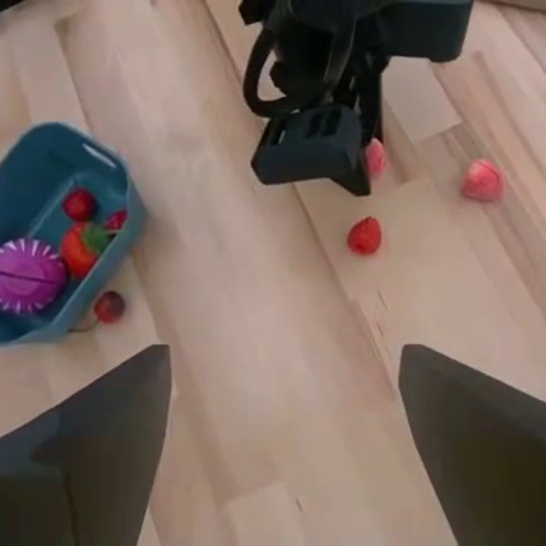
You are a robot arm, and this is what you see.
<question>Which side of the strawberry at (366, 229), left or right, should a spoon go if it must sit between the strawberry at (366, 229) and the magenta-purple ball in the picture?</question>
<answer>left</answer>
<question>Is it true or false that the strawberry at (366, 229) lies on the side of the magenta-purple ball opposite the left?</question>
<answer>true</answer>
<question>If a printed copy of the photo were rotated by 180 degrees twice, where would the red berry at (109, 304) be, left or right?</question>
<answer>left</answer>
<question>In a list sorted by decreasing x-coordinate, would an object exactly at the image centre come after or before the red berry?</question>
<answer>before</answer>
